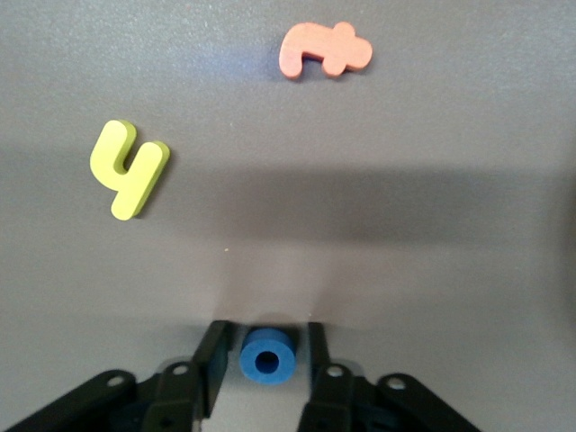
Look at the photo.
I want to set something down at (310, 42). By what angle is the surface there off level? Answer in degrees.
1°.

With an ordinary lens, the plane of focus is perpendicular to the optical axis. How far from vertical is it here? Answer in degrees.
75°.

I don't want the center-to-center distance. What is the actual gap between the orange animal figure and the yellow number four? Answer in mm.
50 millimeters.

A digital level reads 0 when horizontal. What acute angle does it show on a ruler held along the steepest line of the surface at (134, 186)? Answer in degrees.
2°.

